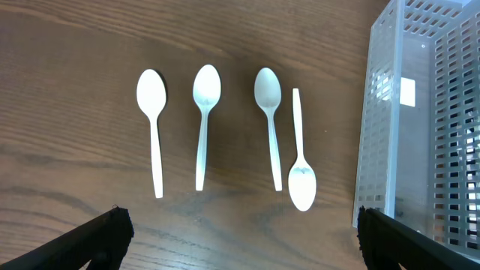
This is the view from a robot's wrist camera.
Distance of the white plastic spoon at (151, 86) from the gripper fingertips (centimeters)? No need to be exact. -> The gap is 28 cm.
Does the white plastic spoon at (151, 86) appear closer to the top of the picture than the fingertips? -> Yes.
